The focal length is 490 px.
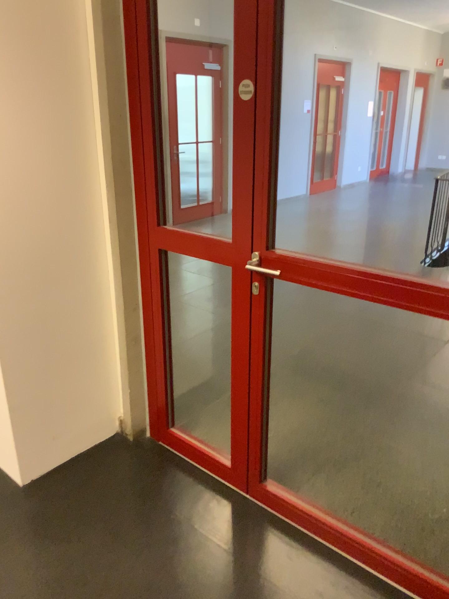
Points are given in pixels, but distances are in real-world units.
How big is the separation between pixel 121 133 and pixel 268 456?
1.59m

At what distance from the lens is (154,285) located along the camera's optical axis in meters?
2.13

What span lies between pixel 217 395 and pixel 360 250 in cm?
230

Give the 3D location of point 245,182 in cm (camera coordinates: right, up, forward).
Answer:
(7, 37, 166)

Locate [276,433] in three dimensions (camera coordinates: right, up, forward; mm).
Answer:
(271, -723, 2555)

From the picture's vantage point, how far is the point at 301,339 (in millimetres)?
3604

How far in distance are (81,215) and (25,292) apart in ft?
1.31

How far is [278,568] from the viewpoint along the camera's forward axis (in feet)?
5.80

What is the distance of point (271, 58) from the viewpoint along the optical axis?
4.93ft

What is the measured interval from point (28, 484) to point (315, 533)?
1.24 metres

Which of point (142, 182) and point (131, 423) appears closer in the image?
point (142, 182)

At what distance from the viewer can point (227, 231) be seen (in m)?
1.82

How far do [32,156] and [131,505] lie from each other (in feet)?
4.72

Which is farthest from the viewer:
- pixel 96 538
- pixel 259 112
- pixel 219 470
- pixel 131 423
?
pixel 131 423

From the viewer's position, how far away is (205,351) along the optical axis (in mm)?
3176

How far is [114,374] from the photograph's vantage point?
2.38 metres

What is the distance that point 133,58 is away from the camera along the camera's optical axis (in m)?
1.89

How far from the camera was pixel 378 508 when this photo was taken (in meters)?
2.06

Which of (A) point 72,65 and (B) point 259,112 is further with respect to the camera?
(A) point 72,65

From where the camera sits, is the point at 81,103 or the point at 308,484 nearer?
the point at 81,103

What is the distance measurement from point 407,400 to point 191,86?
206cm

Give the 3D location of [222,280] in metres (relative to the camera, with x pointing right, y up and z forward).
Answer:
(-0.01, 0.07, 2.90)

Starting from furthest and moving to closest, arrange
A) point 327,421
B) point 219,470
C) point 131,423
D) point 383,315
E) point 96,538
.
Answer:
point 383,315 > point 327,421 > point 131,423 > point 219,470 > point 96,538
